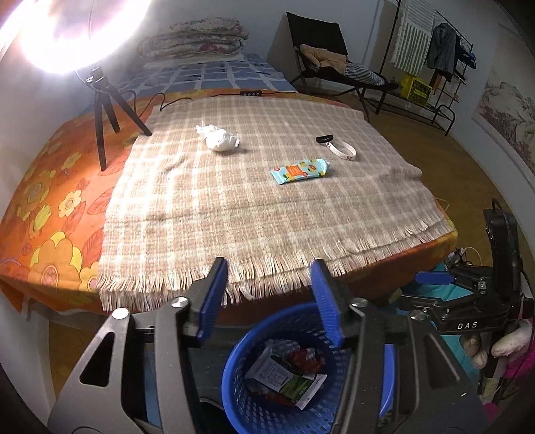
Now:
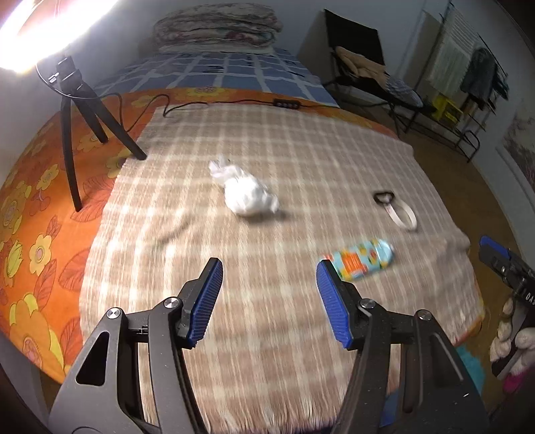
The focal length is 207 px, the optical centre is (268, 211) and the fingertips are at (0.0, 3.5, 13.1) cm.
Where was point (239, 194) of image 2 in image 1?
[215, 139]
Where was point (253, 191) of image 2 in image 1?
[223, 135]
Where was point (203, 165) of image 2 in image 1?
[192, 132]
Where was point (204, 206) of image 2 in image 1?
[194, 151]
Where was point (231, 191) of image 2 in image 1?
[210, 139]
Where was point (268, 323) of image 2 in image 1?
[234, 202]
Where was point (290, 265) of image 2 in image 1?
[249, 173]
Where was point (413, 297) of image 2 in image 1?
[356, 198]
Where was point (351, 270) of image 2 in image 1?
[294, 174]
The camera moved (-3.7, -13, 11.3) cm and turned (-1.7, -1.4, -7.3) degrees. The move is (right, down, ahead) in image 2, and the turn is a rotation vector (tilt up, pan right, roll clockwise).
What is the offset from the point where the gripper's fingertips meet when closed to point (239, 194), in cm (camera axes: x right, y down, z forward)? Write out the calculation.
Match in image 1: (215, 139)
Lens distortion: too large to triangulate
Depth by eye ≈ 22.2 cm
Right of the camera = (x - centre x) · depth / focal length = (239 - 268) · 22.2 / 207 = -3.1 cm
Down from the camera = (y - centre y) · depth / focal length = (194 - 211) · 22.2 / 207 = -1.8 cm
Offset = (right, down, depth) - fingertips = (-3.1, -1.8, 22.2) - (0.0, 3.5, 13.1) = (-3.1, -5.3, 9.1) cm
If I closed now, would that point be between the fingertips? no
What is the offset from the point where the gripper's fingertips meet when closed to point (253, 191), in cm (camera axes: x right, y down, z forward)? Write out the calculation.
Match in image 1: (223, 135)
Lens distortion: too large to triangulate
Depth by eye ≈ 22.2 cm
Right of the camera = (x - centre x) · depth / focal length = (253 - 268) · 22.2 / 207 = -1.6 cm
Down from the camera = (y - centre y) · depth / focal length = (191 - 211) · 22.2 / 207 = -2.1 cm
Offset = (right, down, depth) - fingertips = (-1.6, -2.1, 22.2) - (0.0, 3.5, 13.1) = (-1.6, -5.6, 9.1) cm
If I closed now, would that point be between the fingertips? no
